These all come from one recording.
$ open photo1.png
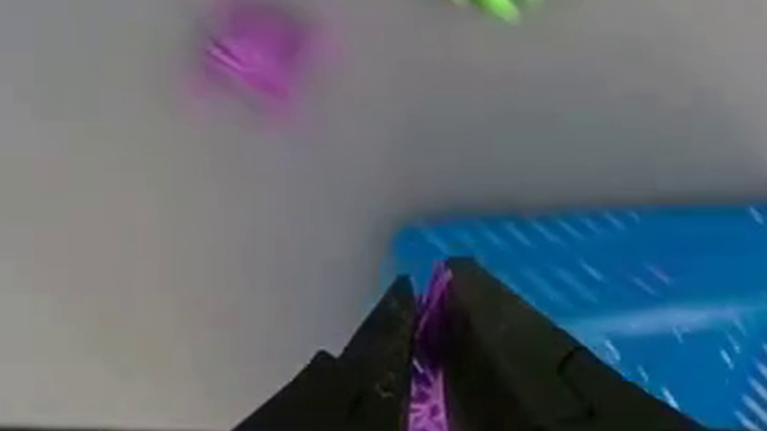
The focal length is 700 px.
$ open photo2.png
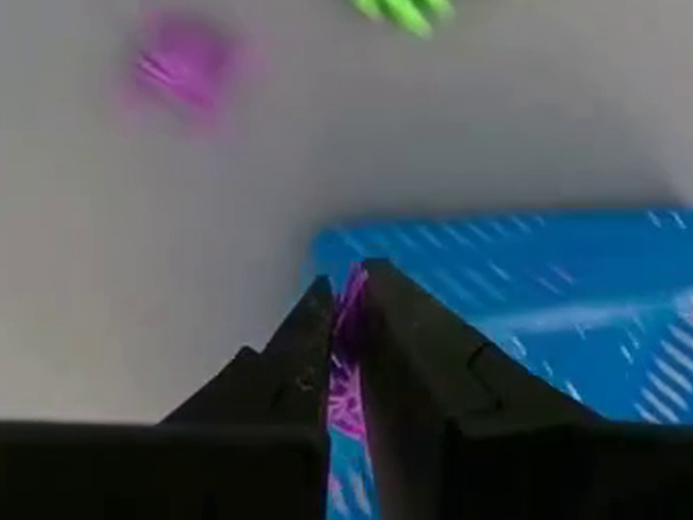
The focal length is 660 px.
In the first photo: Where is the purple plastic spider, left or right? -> left
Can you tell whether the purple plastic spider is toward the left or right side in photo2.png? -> left
